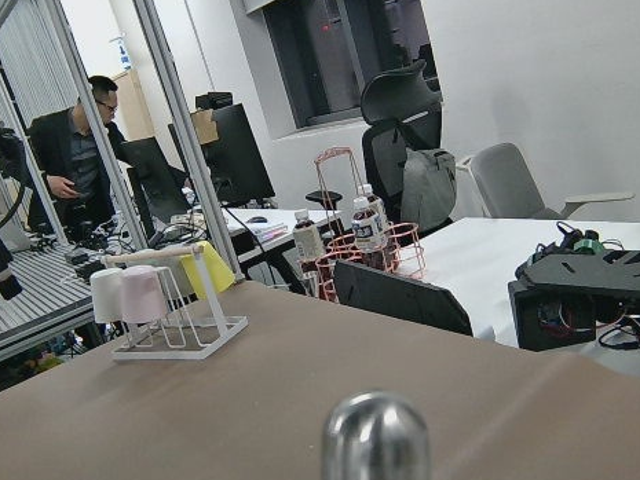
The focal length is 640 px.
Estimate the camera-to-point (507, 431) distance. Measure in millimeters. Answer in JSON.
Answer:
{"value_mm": 629}
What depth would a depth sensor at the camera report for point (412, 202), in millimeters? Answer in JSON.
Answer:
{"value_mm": 2700}
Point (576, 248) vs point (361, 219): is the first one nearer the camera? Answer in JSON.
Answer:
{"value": true}
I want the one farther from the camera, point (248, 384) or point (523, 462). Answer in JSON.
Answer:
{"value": "point (248, 384)"}
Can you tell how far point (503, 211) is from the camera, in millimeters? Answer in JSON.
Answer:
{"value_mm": 1780}
